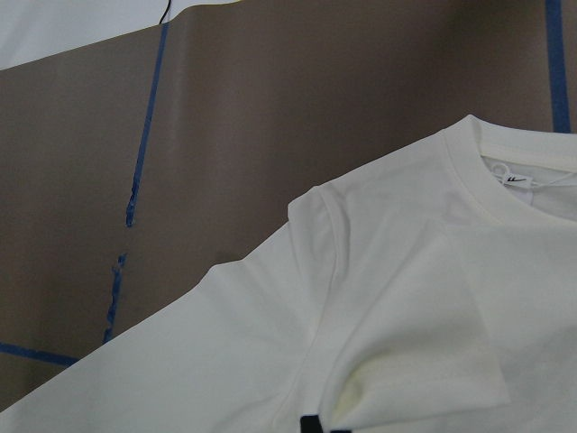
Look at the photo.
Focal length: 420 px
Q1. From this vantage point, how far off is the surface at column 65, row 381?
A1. 42.8cm.

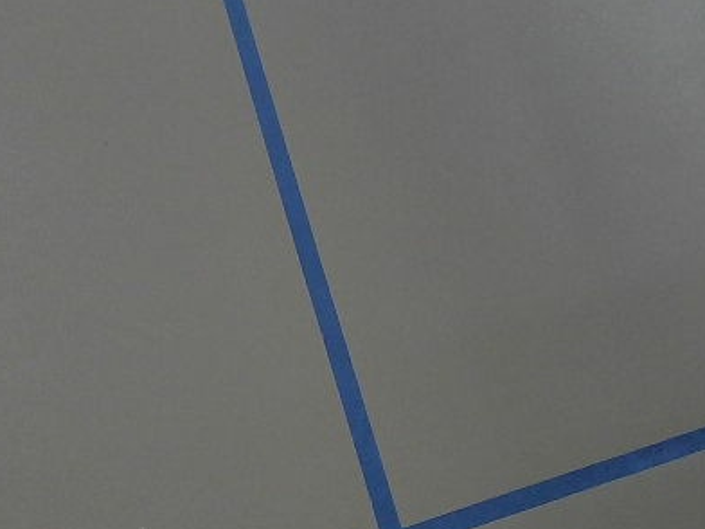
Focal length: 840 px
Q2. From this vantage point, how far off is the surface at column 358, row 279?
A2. 41.8cm.

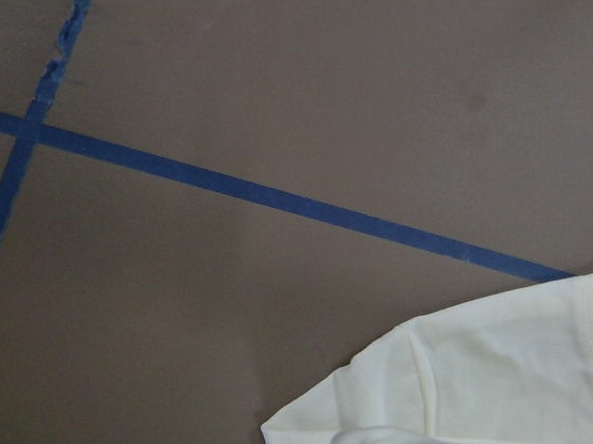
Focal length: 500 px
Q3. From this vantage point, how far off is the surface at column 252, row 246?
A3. 25.2cm.

